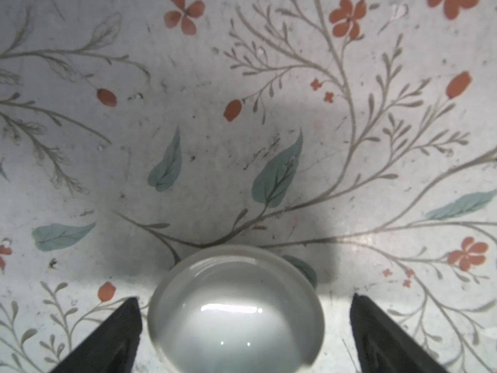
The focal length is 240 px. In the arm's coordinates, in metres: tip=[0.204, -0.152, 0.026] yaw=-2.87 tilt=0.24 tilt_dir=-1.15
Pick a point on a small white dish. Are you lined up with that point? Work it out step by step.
Small white dish: pixel (237, 318)
Spot straight below the gripper: (244, 302)
Offset right in the image ≈ -0.003 m
Offset up in the image ≈ -0.007 m
Image right, in the arm's axes = (cos(yaw), sin(yaw)) = (cos(-2.87), sin(-2.87)) = (-0.963, -0.268)
Image up, in the arm's axes = (-sin(yaw), cos(yaw)) = (0.268, -0.963)
Move = offset right * image right + offset up * image up = -0.003 * (-0.963, -0.268) + (-0.007) * (0.268, -0.963) = (0.001, 0.008) m
Goal = tip + move = (0.204, -0.152) + (0.001, 0.008) = (0.205, -0.144) m
Length of the move = sqrt(0.001^2 + 0.008^2) = 0.008 m
Lined up (within 0.02 m)? 0.008 < 0.02, so yes
